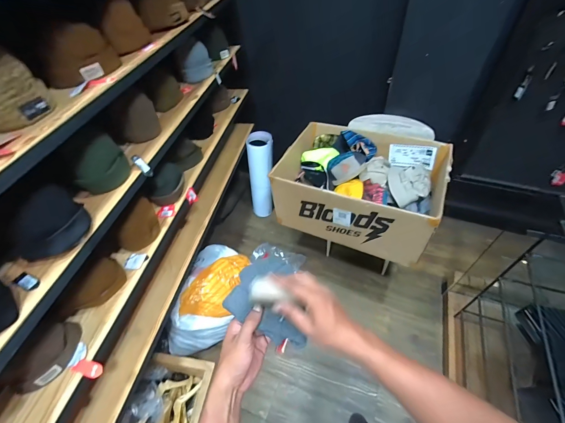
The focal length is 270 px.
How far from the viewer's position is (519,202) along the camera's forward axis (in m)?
1.473

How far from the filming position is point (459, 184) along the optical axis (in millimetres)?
1685

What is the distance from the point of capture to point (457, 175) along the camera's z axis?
162.8 centimetres

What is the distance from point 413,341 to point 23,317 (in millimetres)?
1536

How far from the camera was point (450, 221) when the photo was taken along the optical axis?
1762mm

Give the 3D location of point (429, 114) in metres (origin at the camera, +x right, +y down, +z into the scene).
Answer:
(0.737, -0.484, 1.329)

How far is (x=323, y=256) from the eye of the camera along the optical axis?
1.775 metres

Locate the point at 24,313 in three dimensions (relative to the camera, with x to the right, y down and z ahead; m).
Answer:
(-0.505, 0.200, 0.521)

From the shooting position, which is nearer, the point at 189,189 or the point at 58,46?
the point at 58,46

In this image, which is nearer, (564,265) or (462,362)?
(564,265)

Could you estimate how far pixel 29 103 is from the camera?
0.540 meters

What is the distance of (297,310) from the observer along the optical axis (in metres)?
0.417

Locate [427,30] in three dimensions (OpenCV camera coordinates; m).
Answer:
(0.626, -0.782, 1.148)

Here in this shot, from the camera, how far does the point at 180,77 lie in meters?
1.120

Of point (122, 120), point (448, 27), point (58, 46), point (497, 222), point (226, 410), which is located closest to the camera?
point (226, 410)

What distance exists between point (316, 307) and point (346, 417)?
3.795 ft

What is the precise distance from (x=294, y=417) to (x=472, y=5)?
6.155 feet

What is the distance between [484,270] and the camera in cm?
137.6

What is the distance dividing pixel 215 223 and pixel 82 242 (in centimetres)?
130.3

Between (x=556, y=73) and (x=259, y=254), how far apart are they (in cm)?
171.0

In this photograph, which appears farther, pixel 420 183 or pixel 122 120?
pixel 420 183

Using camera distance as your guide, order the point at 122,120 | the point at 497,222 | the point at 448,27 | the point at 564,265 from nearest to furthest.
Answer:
1. the point at 122,120
2. the point at 564,265
3. the point at 448,27
4. the point at 497,222

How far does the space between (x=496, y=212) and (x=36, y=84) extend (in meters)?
2.129
